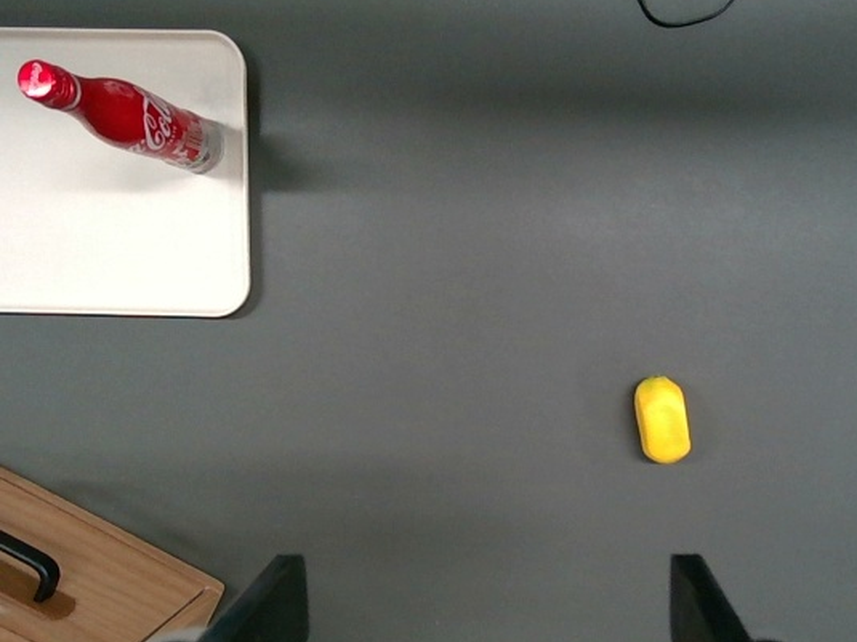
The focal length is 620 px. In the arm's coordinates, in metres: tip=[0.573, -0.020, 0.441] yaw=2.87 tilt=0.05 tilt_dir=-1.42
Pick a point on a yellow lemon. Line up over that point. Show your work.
Yellow lemon: at (662, 420)
Where the gripper would land: (522, 370)
Error right in the picture ~ 0.125 m
Error up in the picture ~ -0.043 m
Picture right, in the arm's axes = (cos(yaw), sin(yaw)) = (cos(2.87), sin(2.87)) = (-0.963, 0.268)
Picture up, in the arm's axes = (-sin(yaw), cos(yaw)) = (-0.268, -0.963)
Move = error right * picture right + error up * picture up = 0.125 * (-0.963, 0.268) + (-0.043) * (-0.268, -0.963) = (-0.109, 0.075) m
New position = tip + move = (0.573, -0.020) + (-0.109, 0.075) = (0.464, 0.055) m
Distance to move = sqrt((-0.109)**2 + 0.075**2) = 0.132 m
Lined up already (within 0.02 m)? 0.132 >= 0.02, so no
